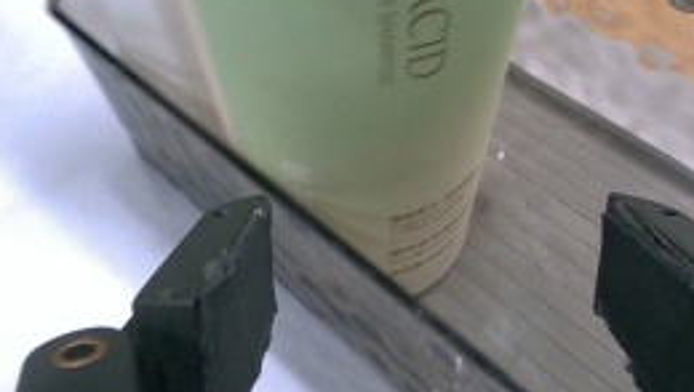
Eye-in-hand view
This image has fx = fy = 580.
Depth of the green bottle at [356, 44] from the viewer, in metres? 0.10 metres
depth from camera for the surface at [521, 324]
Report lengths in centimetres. 20 centimetres
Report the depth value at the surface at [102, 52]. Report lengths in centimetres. 18 centimetres
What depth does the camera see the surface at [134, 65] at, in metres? 0.19 metres
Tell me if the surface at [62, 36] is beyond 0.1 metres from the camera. yes
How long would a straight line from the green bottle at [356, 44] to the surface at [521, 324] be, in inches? 5 inches
